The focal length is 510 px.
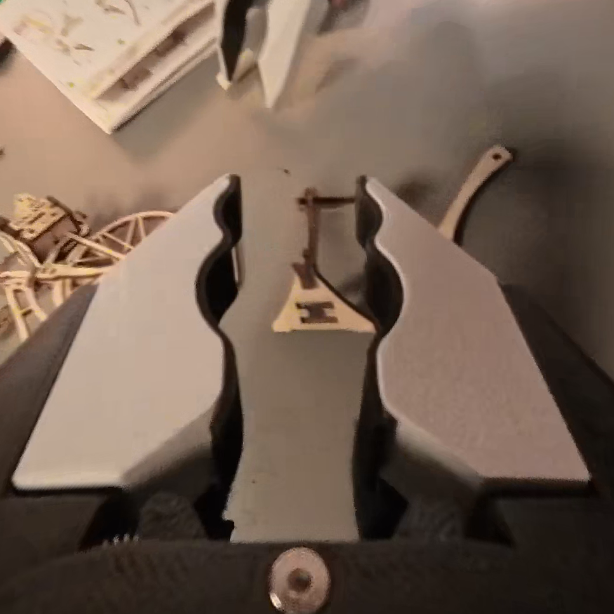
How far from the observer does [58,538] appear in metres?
0.061

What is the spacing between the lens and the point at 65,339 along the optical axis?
3.30 inches

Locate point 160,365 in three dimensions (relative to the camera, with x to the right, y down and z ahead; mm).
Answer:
(-23, 8, 80)

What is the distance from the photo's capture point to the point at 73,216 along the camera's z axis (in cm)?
25.1

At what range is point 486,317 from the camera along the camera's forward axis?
0.089 metres

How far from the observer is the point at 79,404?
0.074m

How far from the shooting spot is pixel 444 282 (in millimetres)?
96

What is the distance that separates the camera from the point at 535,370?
0.263ft

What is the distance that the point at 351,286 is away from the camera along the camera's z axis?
0.197 m

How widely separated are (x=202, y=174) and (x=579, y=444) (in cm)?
23.5

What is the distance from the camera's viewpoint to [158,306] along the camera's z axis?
9.0cm

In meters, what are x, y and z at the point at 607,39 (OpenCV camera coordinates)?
(0.126, -0.113, 0.200)

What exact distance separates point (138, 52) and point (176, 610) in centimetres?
34.7

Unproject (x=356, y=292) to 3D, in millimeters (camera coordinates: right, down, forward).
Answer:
(18, -7, 194)
